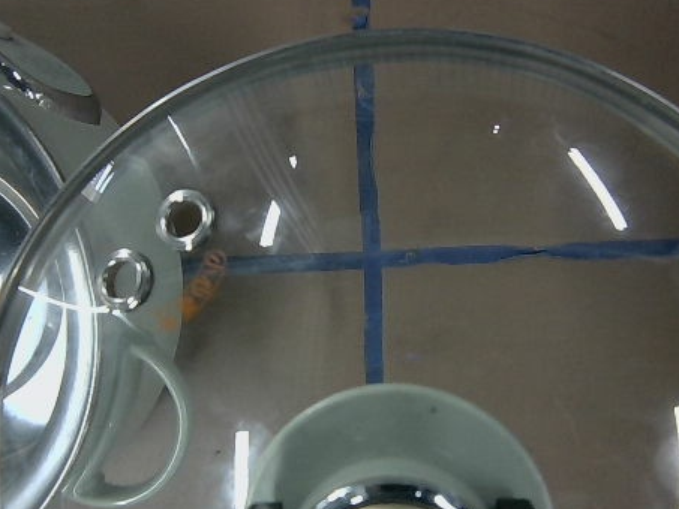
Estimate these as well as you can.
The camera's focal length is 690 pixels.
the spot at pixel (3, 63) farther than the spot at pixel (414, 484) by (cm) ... 13.2
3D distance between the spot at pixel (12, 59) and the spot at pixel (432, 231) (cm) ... 21.8
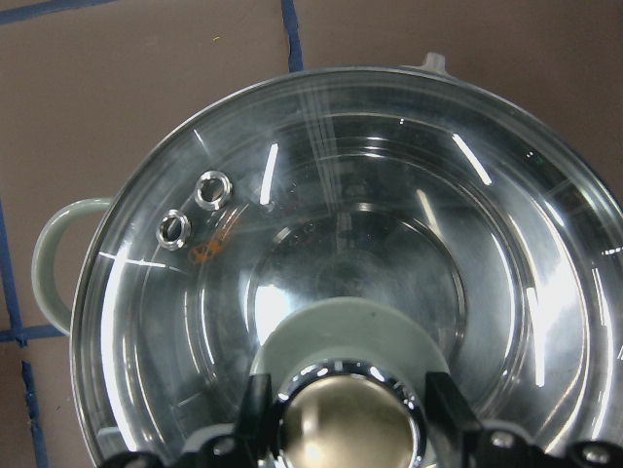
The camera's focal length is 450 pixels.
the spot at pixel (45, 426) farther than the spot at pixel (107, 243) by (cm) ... 14.6
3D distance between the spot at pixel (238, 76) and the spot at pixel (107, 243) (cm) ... 16.5
